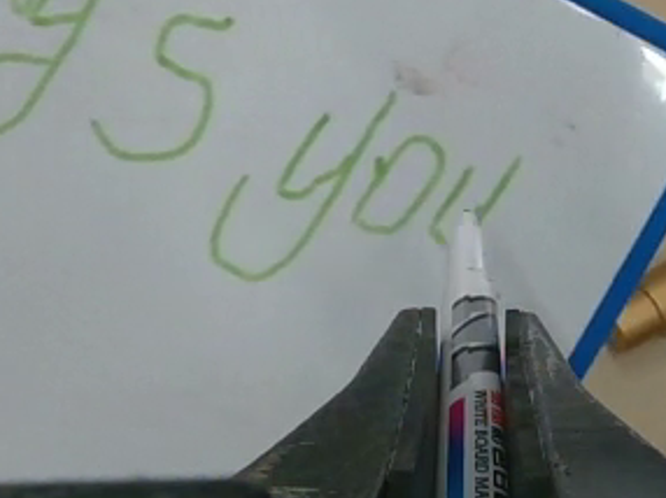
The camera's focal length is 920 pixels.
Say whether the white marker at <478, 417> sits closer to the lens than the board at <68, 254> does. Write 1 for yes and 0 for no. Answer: 1
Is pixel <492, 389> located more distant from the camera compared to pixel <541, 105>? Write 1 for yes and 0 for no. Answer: 0
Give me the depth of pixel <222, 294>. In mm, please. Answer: 231 millimeters
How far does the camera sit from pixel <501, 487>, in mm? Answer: 104 millimeters
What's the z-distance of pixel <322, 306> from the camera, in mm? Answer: 230 millimeters
